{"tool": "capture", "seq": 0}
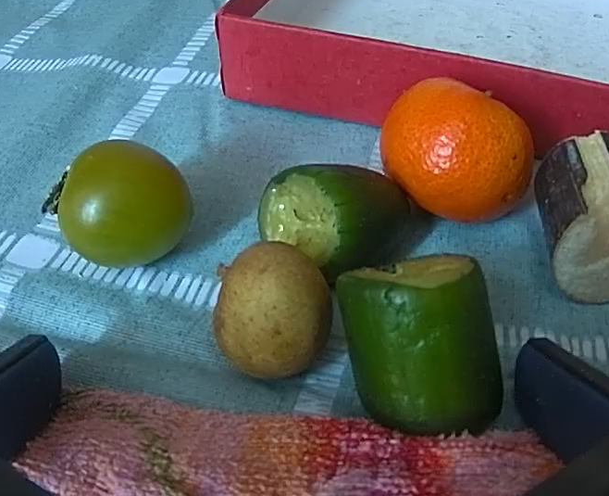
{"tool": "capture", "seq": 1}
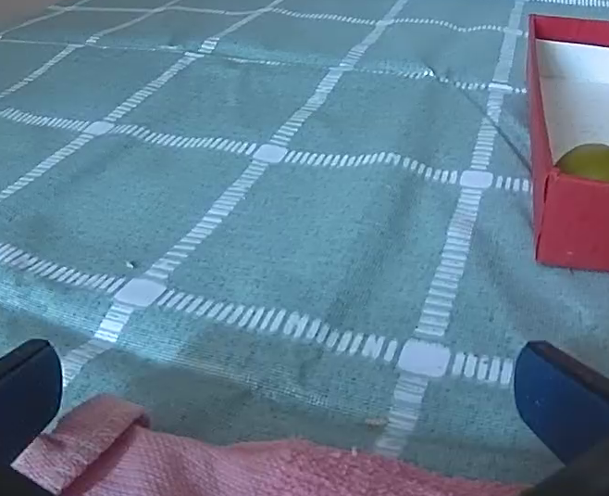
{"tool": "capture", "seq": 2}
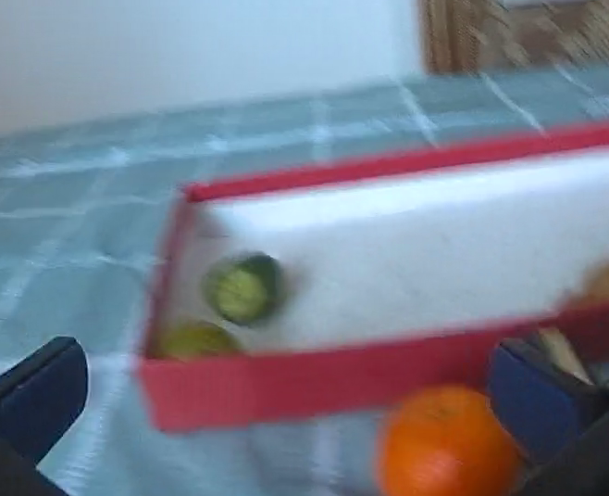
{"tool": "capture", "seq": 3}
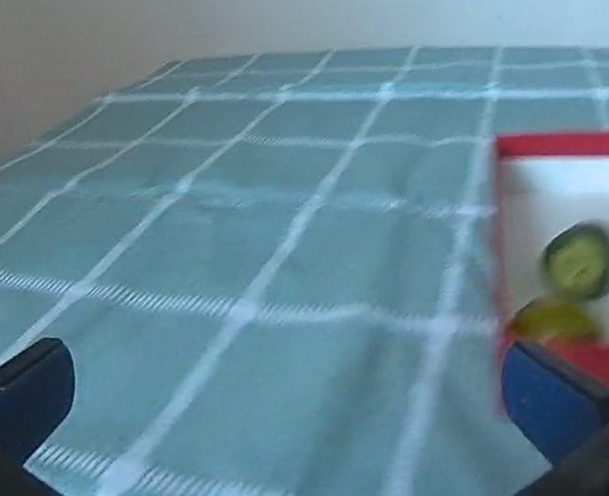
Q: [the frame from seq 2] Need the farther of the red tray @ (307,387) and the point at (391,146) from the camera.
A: the point at (391,146)
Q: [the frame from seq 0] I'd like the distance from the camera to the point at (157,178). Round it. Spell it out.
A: seventeen centimetres
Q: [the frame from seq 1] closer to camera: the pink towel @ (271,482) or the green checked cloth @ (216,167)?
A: the pink towel
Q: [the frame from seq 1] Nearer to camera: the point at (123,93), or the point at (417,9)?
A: the point at (123,93)
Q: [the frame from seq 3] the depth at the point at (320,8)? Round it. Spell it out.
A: eighty-eight centimetres
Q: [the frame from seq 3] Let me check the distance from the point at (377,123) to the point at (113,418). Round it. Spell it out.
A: thirty-three centimetres
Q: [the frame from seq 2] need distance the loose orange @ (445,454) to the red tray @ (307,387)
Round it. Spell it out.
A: seven centimetres
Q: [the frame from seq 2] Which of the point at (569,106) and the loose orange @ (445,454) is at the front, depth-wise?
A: the loose orange @ (445,454)
